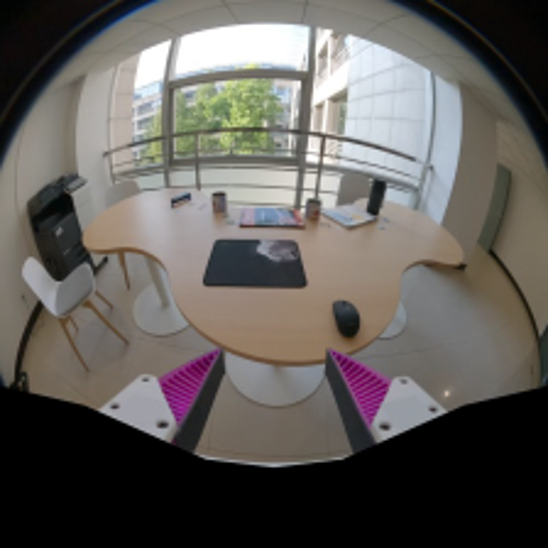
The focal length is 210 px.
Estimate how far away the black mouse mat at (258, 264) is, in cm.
66.2
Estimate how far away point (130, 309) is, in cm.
136.0
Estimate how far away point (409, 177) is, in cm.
204.1
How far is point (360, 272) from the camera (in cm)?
66.3
